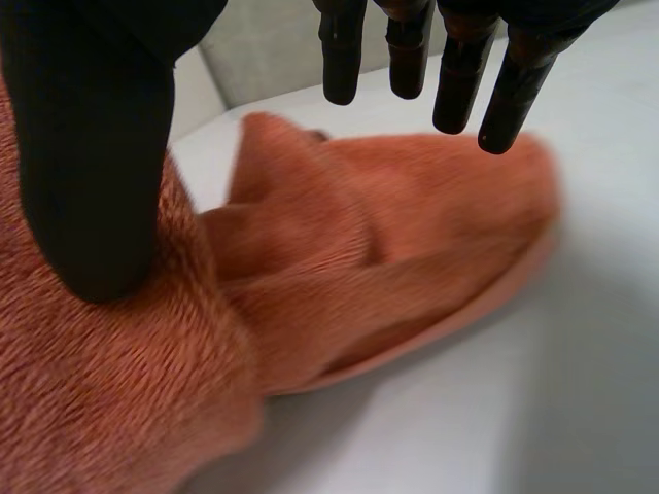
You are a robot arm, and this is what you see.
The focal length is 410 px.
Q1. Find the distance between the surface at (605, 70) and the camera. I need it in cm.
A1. 33.2

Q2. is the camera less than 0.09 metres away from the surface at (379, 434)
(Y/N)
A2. N

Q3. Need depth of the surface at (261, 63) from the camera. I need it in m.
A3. 0.858

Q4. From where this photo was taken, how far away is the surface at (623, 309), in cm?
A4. 15.1

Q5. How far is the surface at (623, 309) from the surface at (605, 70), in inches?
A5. 10.8

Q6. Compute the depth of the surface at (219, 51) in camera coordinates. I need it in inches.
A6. 35.1

